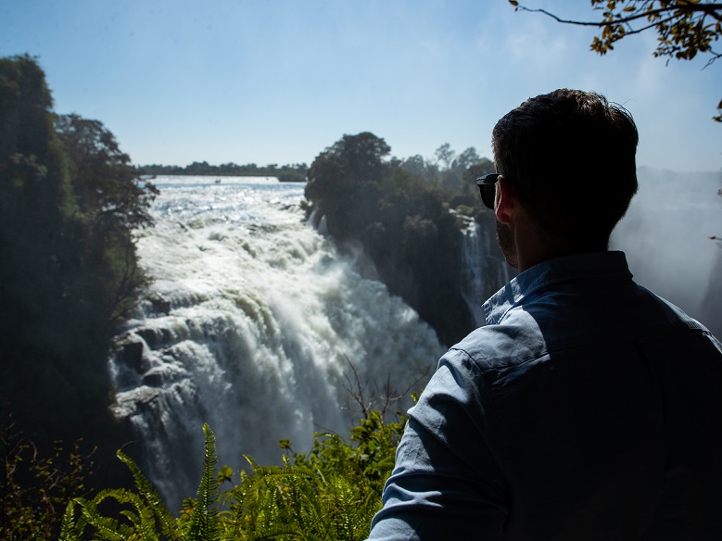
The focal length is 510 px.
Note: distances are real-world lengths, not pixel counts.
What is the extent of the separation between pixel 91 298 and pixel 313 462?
464 inches

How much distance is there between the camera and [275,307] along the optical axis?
583 inches

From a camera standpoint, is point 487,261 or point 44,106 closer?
point 44,106

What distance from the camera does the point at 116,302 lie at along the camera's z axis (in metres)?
13.0

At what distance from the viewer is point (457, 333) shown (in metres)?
24.5

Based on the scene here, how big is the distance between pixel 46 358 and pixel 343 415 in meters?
7.54

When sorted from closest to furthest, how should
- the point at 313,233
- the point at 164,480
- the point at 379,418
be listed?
the point at 379,418 < the point at 164,480 < the point at 313,233

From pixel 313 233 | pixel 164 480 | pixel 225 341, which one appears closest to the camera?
pixel 164 480

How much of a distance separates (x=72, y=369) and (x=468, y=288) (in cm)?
1877

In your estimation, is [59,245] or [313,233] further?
[313,233]

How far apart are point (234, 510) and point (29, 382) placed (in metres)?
11.1

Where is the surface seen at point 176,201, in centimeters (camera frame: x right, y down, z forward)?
(-843, -316, 2343)

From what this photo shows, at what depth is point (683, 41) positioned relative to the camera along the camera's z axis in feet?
8.97

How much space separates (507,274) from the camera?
89.1 feet

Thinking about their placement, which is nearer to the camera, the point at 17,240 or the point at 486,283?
the point at 17,240

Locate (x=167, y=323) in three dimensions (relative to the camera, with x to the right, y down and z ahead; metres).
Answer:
(-4.70, 1.29, 12.43)

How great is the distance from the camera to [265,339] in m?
13.7

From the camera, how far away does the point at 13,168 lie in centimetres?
1183

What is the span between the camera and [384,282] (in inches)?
966

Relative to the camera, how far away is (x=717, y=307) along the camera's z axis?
1250 inches

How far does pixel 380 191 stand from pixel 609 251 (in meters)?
26.5

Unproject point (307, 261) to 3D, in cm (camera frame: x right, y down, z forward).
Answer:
(-206, -34, 1976)

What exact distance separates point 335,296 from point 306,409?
5129 mm
